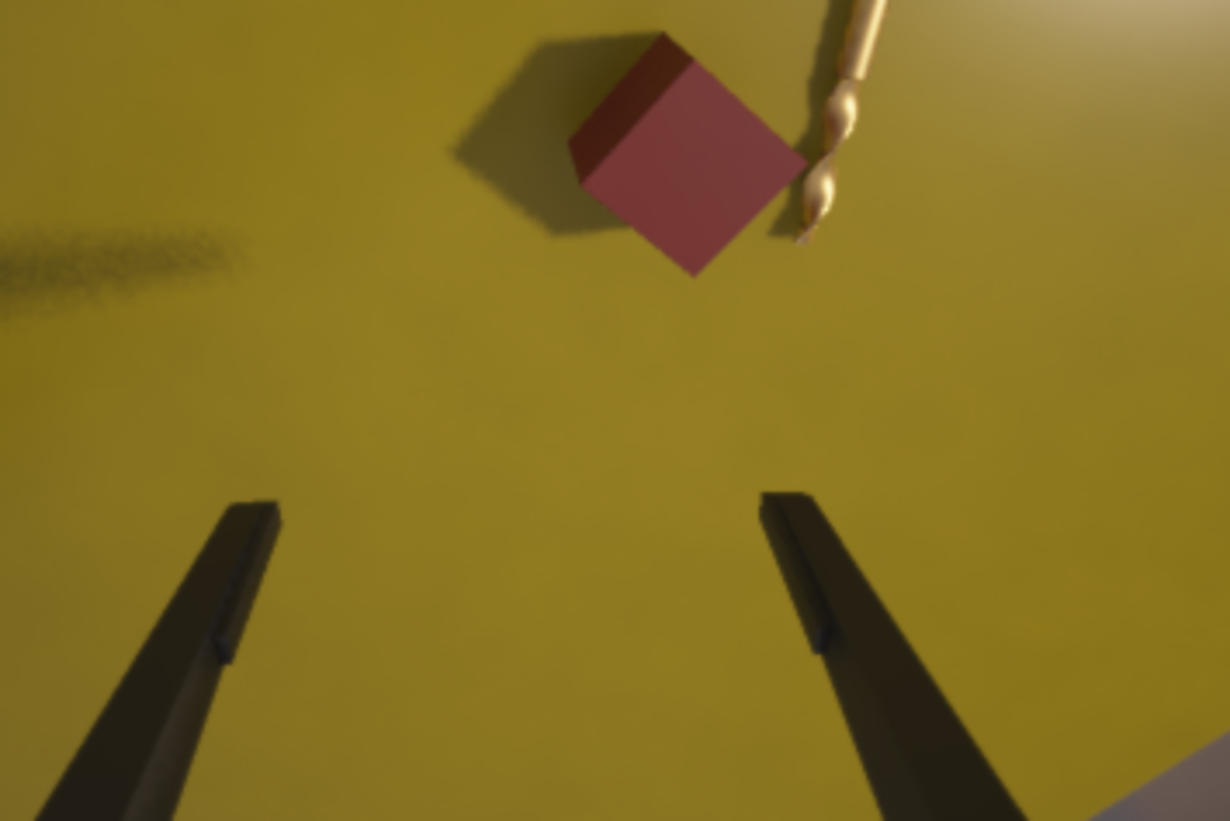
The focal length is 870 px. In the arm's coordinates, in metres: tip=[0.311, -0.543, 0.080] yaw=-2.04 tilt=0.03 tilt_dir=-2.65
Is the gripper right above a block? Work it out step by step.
Block: at (680, 157)
Going straight down, the gripper lands at: (503, 206)
Error right in the image ≈ 0.046 m
Error up in the image ≈ 0.028 m
Image right, in the arm's axes = (cos(yaw), sin(yaw)) = (cos(-2.04), sin(-2.04)) = (-0.452, -0.892)
Image up, in the arm's axes = (-sin(yaw), cos(yaw)) = (0.892, -0.452)
Move = error right * image right + error up * image up = 0.046 * (-0.452, -0.892) + 0.028 * (0.892, -0.452) = (0.004, -0.054) m
Goal = tip + move = (0.311, -0.543) + (0.004, -0.054) = (0.315, -0.597) m
Distance to move = sqrt(0.004^2 + (-0.054)^2) = 0.054 m
Lined up (within 0.02 m)? 0.054 >= 0.02, so no
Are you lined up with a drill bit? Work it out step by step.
Drill bit: at (854, 67)
Going straight down, the gripper lands at: (503, 206)
Error right in the image ≈ 0.102 m
Error up in the image ≈ 0.043 m
Image right, in the arm's axes = (cos(yaw), sin(yaw)) = (cos(-2.04), sin(-2.04)) = (-0.452, -0.892)
Image up, in the arm's axes = (-sin(yaw), cos(yaw)) = (0.892, -0.452)
Move = error right * image right + error up * image up = 0.102 * (-0.452, -0.892) + 0.043 * (0.892, -0.452) = (-0.008, -0.110) m
Goal = tip + move = (0.311, -0.543) + (-0.008, -0.110) = (0.303, -0.653) m
Distance to move = sqrt((-0.008)^2 + (-0.110)^2) = 0.110 m
Lined up (within 0.02 m)? 0.110 >= 0.02, so no
